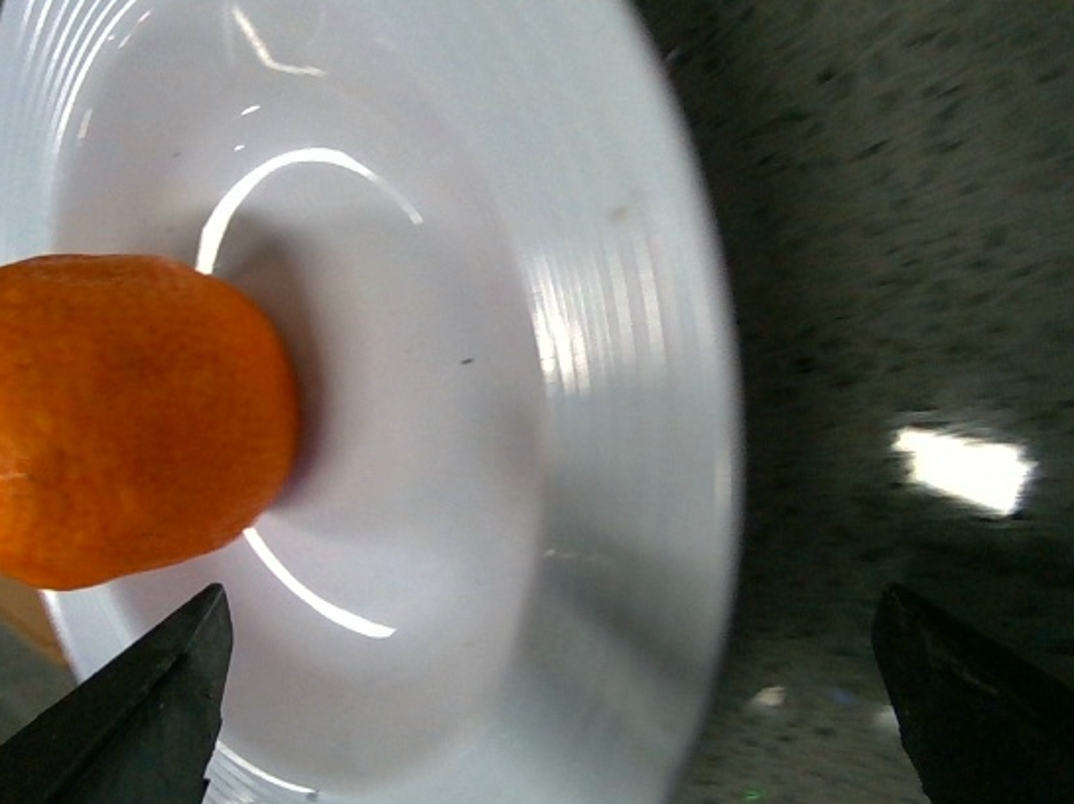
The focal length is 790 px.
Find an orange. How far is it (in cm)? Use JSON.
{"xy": [101, 401], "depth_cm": 14.1}
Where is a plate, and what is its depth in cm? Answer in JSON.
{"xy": [406, 267], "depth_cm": 15.2}
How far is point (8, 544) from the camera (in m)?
0.145
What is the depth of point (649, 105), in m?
0.089
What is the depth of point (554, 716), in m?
0.119
